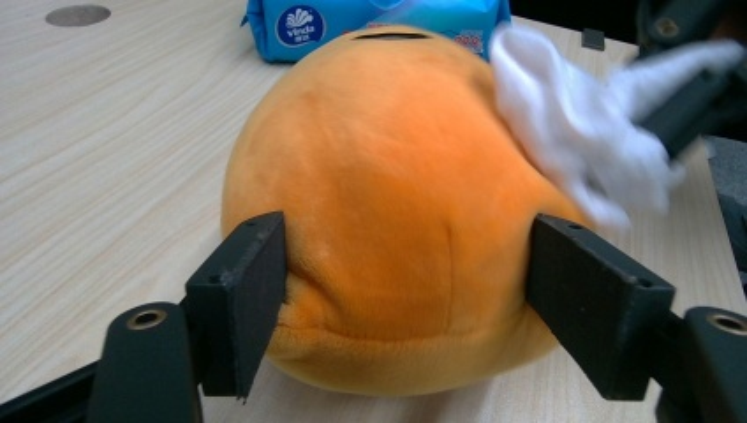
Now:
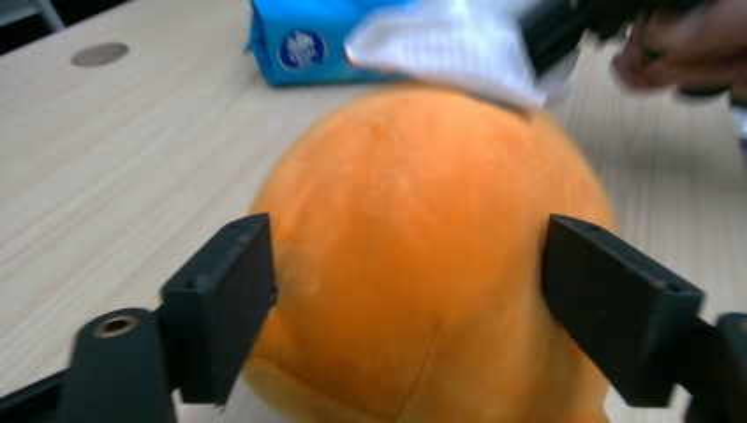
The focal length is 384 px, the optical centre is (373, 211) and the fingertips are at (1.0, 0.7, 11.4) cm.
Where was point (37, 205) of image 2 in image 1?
[11, 161]
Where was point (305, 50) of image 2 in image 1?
[304, 25]
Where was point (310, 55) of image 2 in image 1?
[309, 31]
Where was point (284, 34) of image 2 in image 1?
[283, 8]
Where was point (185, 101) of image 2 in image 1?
[176, 68]
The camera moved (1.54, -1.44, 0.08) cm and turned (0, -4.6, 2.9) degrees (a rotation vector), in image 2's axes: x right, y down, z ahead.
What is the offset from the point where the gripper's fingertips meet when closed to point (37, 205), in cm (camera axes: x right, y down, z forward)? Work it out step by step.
Same point in image 1: (11, 161)
Lens distortion: small
Corrected for the turn = (11, 161) rotated by (0, 4.6, -2.9) degrees = (63, 181)
Parallax in x = 63 - 37 = 26 px
Pixels from centre = 63 - 373 = -310 px
Depth = (focal length * move right - pixels from centre * move ahead) / parallax = (384 * 1.54 - (-310) * 0.08) / 26 = (591.36 - (-24.8)) / 26 = 616.16 / 26 = 23.7 cm
Right of the camera: about -21.0 cm
Down from the camera: about -0.4 cm
Offset = (right, down, depth) - fingertips = (-21.0, -0.4, 23.7) - (1.0, 0.7, 11.4) = (-22.0, -1.1, 12.3) cm
Is that point where the fingertips would close? no
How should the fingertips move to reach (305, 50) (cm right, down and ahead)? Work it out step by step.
Same point in image 1: (304, 25)
Lens distortion: small
Corrected for the turn = (304, 25) rotated by (0, 4.6, -2.9) degrees = (326, 30)
Parallax in x = 326 - 305 = 21 px
Pixels from centre = 326 - 373 = -47 px
Depth = (focal length * move right - pixels from centre * move ahead) / parallax = (384 * 1.54 - (-47) * 0.08) / 21 = (591.36 - (-3.76)) / 21 = 595.12 / 21 = 28.3 cm
Right of the camera = (x - centre x) * depth / focal length = (305 - 373) * 28.3 / 384 = -5.0 cm
Down from the camera = (y - centre y) * depth / focal length = (50 - 211) * 28.3 / 384 = -11.9 cm
Offset = (right, down, depth) - fingertips = (-5.0, -11.9, 28.3) - (1.0, 0.7, 11.4) = (-6.0, -12.6, 16.9) cm
Is that point where the fingertips would close? no
